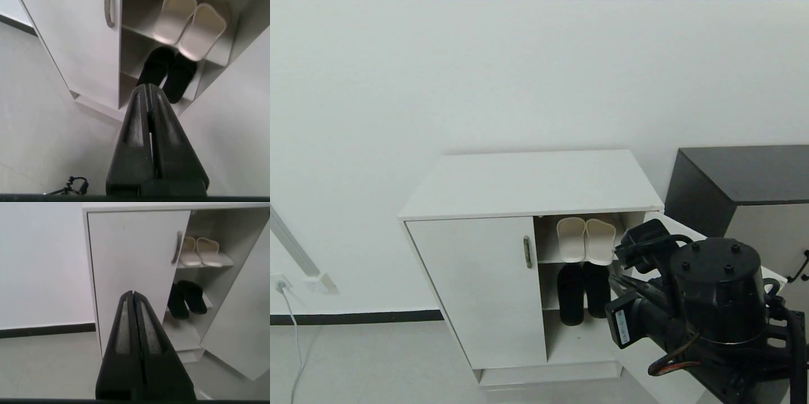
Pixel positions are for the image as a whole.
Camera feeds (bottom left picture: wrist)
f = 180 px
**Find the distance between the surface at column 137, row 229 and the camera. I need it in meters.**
Depth: 0.424 meters.

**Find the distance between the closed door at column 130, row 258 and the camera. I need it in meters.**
Depth: 0.471 meters.

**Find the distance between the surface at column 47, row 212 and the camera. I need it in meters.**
Depth: 0.601 meters.

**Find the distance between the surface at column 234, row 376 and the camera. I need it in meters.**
Depth: 0.937 meters.

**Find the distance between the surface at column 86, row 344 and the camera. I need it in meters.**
Depth: 0.967 meters.

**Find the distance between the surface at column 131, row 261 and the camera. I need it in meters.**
Depth: 0.479 meters.

